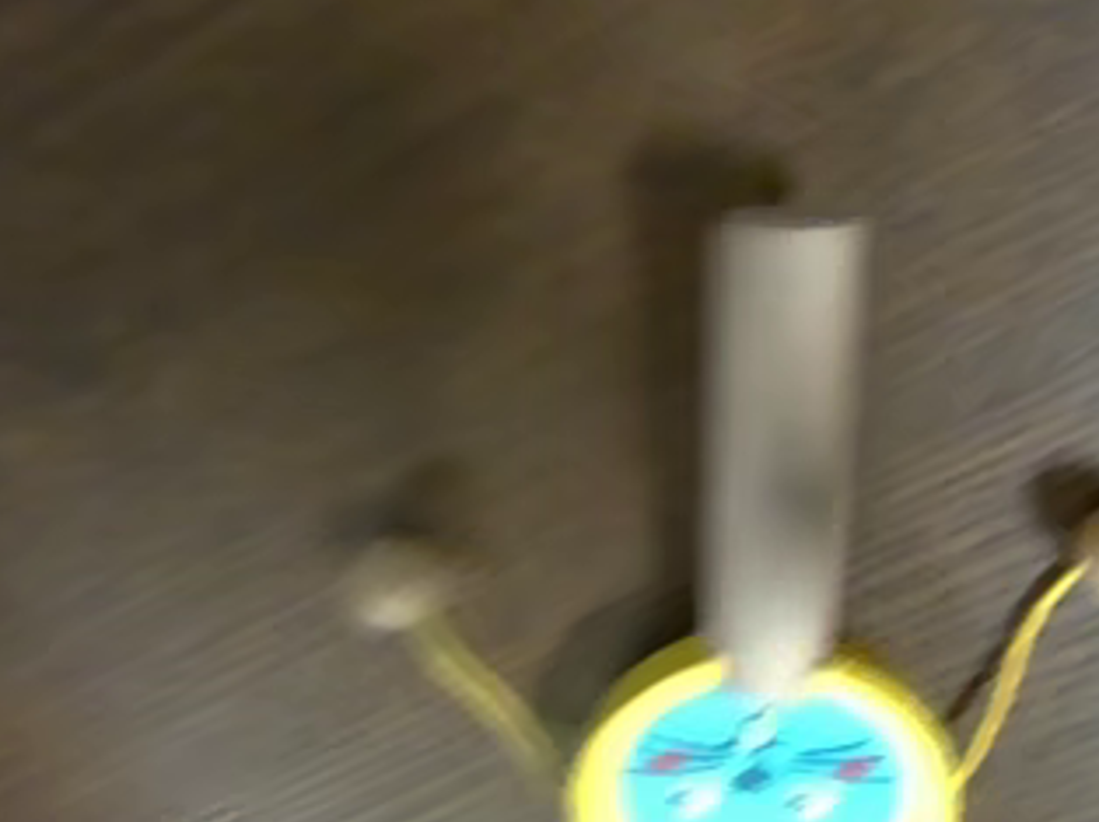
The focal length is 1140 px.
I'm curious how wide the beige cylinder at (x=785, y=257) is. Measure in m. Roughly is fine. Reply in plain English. The physical width of the beige cylinder at (x=785, y=257) comes out to 0.02 m.
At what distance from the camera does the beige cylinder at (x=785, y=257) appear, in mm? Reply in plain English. In this image, the depth of the beige cylinder at (x=785, y=257) is roughly 128 mm.
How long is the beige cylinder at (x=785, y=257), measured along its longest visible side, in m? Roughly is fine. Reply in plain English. The estimated length of the beige cylinder at (x=785, y=257) is 0.06 m.
